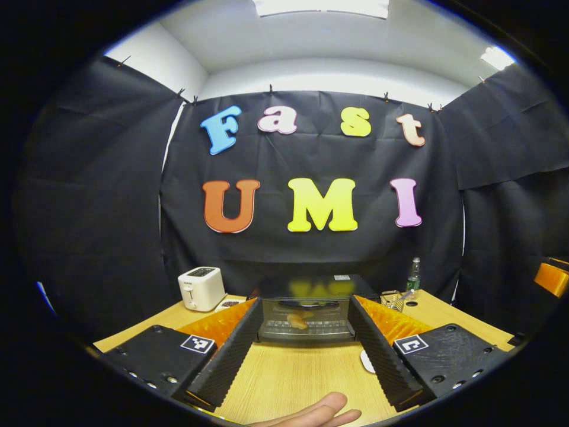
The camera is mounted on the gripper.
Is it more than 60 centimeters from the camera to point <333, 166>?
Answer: yes
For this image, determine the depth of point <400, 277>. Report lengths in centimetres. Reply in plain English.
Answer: It's roughly 75.1 centimeters from the lens.
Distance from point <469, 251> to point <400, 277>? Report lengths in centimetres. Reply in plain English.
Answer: About 45.2 centimeters, straight-line.
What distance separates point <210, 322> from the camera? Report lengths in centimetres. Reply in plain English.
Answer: About 9.1 centimeters from the camera.
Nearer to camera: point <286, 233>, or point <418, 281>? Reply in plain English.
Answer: Point <418, 281>.
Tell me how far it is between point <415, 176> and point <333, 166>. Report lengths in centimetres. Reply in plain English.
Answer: I'd say 44.2 centimeters.
